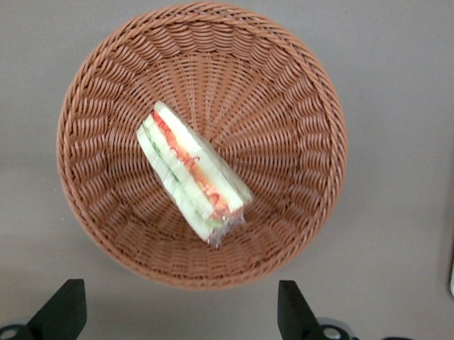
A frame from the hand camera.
width of the basket: 11.2 inches
sensor-to-sandwich distance: 11.3 inches
